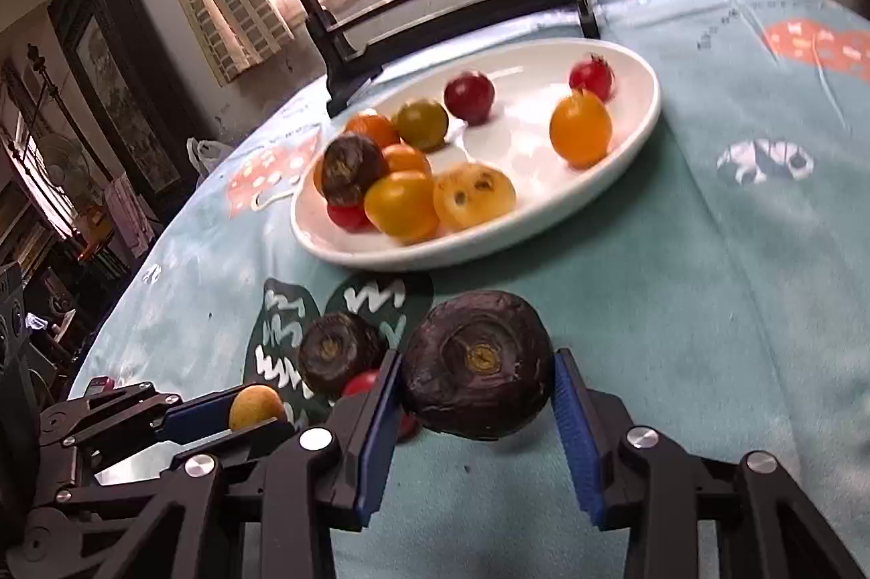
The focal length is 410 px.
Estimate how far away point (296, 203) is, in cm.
26.0
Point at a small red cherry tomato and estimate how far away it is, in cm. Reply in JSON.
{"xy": [592, 74], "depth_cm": 24.8}
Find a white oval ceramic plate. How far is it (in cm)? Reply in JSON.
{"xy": [529, 74], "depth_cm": 31.5}
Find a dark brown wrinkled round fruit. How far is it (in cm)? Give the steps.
Location: (477, 367)
Endpoints: (402, 365), (551, 365)
Size in pixels = 551 − 402 = 149 px
Physical size ≈ 4.3 cm
Distance = focal length × physical size ÷ size in pixels = 410 × 4.3 ÷ 149 = 11.8 cm
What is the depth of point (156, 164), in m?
1.339
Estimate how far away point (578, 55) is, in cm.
28.5
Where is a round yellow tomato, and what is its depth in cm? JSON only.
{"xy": [581, 126], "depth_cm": 20.0}
